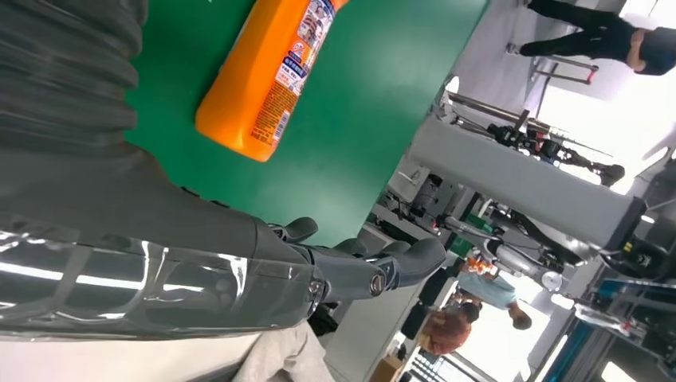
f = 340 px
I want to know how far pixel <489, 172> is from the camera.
about 1.21 m
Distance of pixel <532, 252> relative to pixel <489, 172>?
about 0.56 m
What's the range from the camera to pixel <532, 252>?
about 1.51 m
